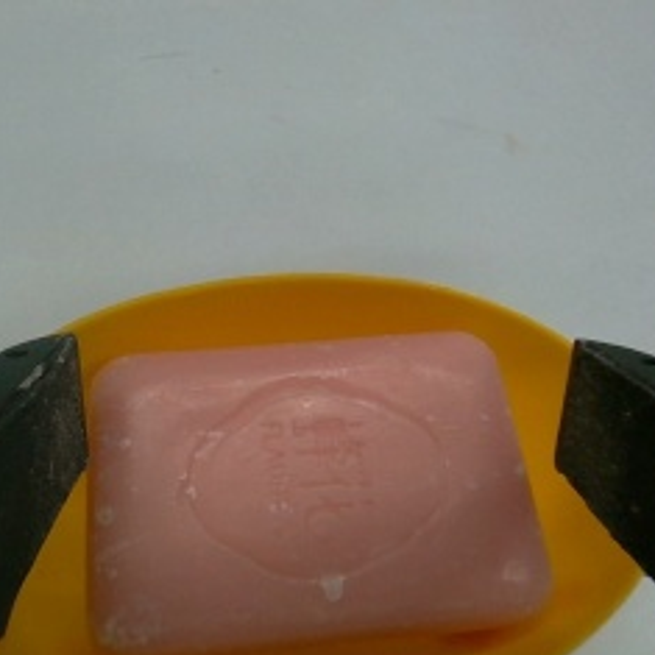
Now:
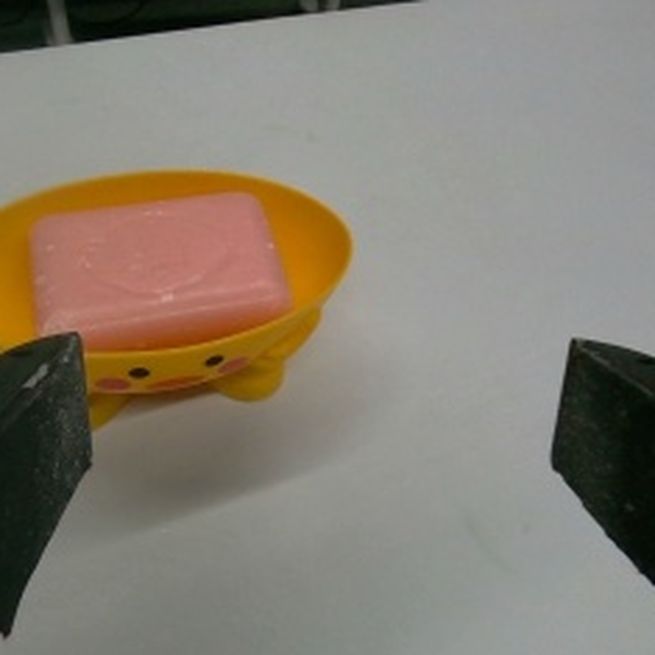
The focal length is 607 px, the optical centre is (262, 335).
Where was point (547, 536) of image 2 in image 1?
out of view
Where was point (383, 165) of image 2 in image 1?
[625, 206]
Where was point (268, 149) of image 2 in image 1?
[455, 162]
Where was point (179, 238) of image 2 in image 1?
[359, 442]
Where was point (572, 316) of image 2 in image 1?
out of view
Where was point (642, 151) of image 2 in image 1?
out of view
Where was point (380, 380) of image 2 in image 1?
hidden
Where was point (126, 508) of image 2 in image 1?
out of view
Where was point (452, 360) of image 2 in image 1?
out of view
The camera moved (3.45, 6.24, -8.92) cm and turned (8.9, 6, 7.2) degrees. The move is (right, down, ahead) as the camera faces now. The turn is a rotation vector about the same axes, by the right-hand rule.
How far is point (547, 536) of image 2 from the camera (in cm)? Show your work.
Same point in image 1: out of view, so can't triangulate
Depth: about 20.1 cm
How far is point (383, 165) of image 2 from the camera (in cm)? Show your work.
Same point in image 1: (625, 206)
Lens distortion: small
Corrected for the turn = (625, 206) rotated by (-8.9, -6, -7.2) degrees = (524, 269)
Parallax in x = 524 - 383 = 141 px
Pixels from centre = 524 - 262 = 262 px
Depth = (focal length * move right - pixels from centre * move ahead) / parallax = (607 * 3.45 - 262 * (-8.92)) / 141 = (2094.15 - (-2337.04)) / 141 = 4431.19 / 141 = 31.4 cm
